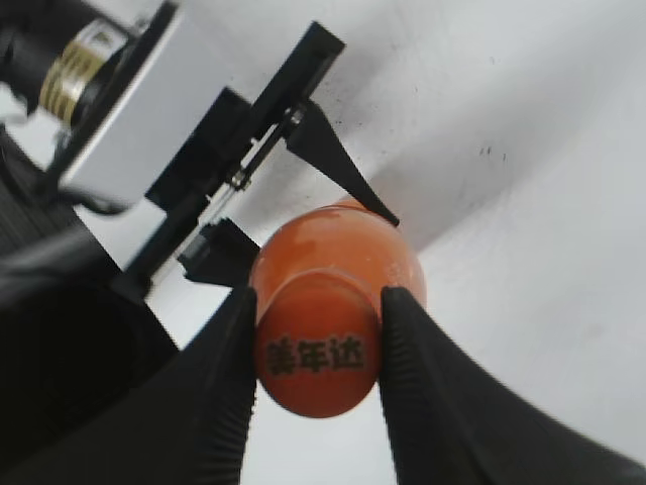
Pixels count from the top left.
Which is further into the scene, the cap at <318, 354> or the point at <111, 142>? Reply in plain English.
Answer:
Of the two, the cap at <318, 354> and the point at <111, 142>, the farther is the point at <111, 142>.
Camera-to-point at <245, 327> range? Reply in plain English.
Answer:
The camera is separated from the point at <245, 327> by 10.3 centimetres.
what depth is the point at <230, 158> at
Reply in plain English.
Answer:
The point at <230, 158> has a depth from the camera of 21.5 centimetres.
